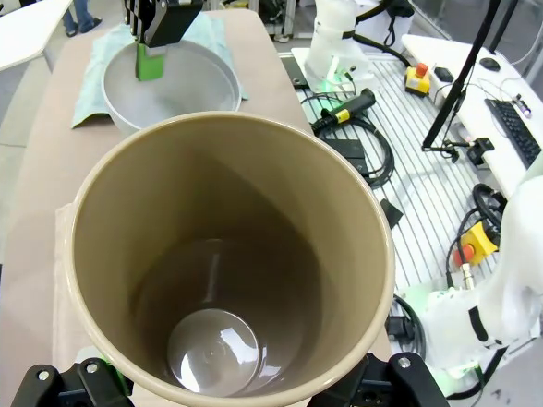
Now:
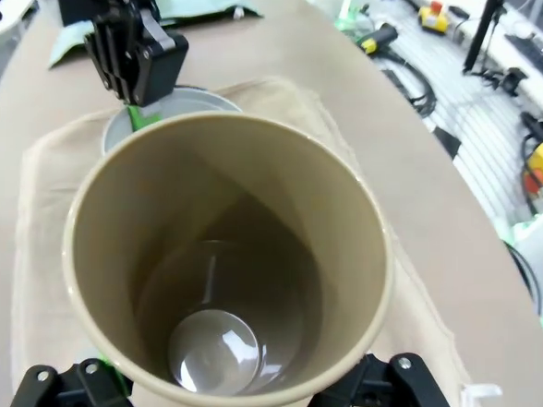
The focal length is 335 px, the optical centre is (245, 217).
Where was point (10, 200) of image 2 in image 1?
[48, 247]
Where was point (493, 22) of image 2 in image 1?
[454, 110]
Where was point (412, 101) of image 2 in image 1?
[366, 175]
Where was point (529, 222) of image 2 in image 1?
[444, 292]
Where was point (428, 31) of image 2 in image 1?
[410, 93]
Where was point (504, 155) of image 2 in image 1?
[446, 226]
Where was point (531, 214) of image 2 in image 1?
[448, 286]
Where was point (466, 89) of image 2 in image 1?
[429, 158]
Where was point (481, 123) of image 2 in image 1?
[432, 194]
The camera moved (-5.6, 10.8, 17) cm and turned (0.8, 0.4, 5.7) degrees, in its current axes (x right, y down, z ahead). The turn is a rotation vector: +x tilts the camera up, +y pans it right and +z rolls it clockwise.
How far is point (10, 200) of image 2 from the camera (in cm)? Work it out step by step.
Same point in image 1: (48, 247)
Lens distortion: too large to triangulate
Depth by eye ≈ 31.8 cm
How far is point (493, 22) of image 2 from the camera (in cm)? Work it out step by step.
Same point in image 1: (454, 110)
Lens distortion: too large to triangulate
Depth by eye ≈ 43.2 cm
